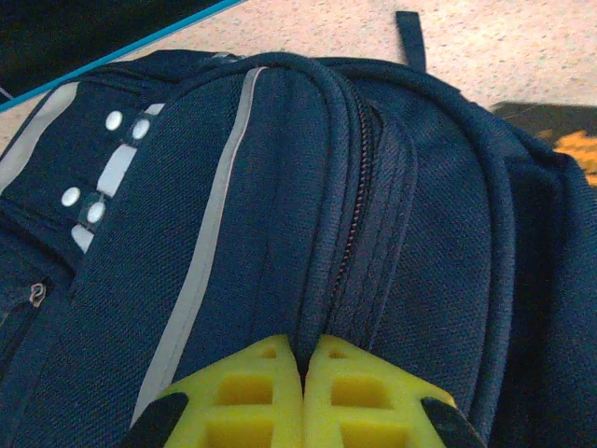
Prompt: how far away is the spot at 494,271 from the camera in this shot
[A] 93 mm
[B] 152 mm
Response: A

Prompt: How far is the spot at 484,332 from me, looking through this camera?
[A] 89 mm
[B] 42 mm
[C] 19 mm
Response: A

Prompt: Camera distance of the spot at 279,337?
[A] 185 mm
[B] 89 mm
Response: B

Prompt: What's the camera's distance to the spot at 295,395?
[A] 132 mm
[B] 270 mm
[C] 64 mm
[D] 31 mm
Response: C

Prompt: How far away does the spot at 476,77 sit from the point where this was shot?
[A] 359 mm
[B] 217 mm
Response: A

